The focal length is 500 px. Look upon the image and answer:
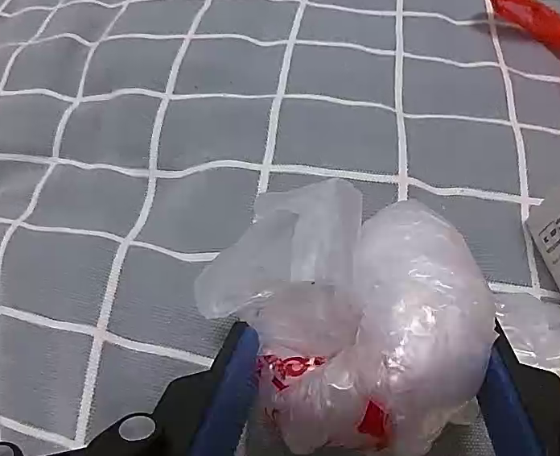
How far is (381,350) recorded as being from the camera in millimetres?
97

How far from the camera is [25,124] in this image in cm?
20.6

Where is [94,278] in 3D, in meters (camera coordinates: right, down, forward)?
(-0.065, 0.017, 0.163)

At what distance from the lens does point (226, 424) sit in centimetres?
9.2

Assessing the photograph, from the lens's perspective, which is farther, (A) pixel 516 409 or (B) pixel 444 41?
(B) pixel 444 41

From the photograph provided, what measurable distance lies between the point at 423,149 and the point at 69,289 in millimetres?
141

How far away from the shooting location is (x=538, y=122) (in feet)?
0.616

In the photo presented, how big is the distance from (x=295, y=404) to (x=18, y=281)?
11.8 cm

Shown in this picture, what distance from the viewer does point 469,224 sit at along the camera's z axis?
0.167 metres

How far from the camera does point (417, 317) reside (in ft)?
0.318

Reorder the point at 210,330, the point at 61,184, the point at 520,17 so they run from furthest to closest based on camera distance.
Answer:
the point at 520,17 > the point at 61,184 > the point at 210,330

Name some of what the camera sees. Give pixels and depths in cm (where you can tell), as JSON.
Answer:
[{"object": "grey checked bedsheet", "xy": [85, 49], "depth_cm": 22.7}, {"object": "crumpled clear plastic bag", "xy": [367, 323]}]

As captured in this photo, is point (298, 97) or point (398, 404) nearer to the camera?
point (398, 404)

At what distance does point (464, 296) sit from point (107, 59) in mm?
199

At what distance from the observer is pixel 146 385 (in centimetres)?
14.4

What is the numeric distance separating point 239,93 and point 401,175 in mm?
77

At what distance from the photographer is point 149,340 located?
152mm

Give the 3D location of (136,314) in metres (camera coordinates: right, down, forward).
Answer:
(-0.047, 0.028, 0.156)
